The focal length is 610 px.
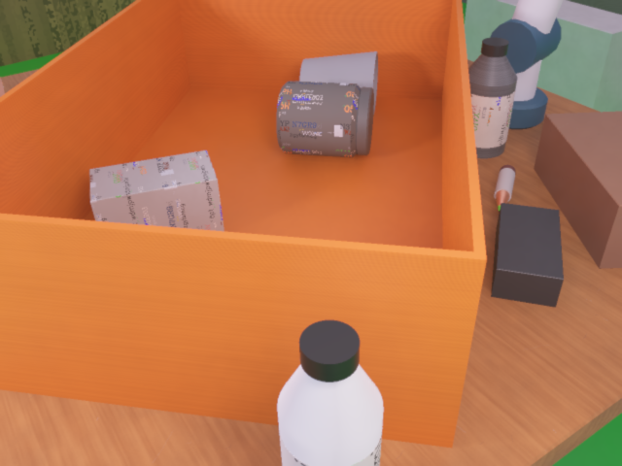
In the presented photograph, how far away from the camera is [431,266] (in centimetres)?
34.2

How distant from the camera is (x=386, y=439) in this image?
0.440 metres

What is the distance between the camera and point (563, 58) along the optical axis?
2481 millimetres

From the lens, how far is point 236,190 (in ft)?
2.341

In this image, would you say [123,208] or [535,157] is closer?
[123,208]

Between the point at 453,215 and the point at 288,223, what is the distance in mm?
205

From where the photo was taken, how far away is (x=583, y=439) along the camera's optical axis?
46.4 centimetres

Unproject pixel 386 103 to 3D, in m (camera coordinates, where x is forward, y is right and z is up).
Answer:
(0.899, 0.110, 0.190)

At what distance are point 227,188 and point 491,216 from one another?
29.9 centimetres

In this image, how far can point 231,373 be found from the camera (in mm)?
426

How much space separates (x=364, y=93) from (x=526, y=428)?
422 mm

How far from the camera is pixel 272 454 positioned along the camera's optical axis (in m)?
0.433

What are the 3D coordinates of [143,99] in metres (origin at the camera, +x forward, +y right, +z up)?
(0.797, -0.218, 0.174)

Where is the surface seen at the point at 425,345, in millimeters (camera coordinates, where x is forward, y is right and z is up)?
(379, 71, -69)

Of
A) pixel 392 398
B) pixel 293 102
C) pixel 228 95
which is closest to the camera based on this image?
pixel 392 398

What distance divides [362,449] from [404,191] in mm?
427

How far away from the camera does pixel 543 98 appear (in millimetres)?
823

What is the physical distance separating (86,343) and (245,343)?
11.9cm

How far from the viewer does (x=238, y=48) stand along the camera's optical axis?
0.911m

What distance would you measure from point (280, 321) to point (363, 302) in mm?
57

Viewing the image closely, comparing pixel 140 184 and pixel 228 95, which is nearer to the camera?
pixel 140 184

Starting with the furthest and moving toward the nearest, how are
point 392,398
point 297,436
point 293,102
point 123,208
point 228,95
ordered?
1. point 228,95
2. point 293,102
3. point 123,208
4. point 392,398
5. point 297,436
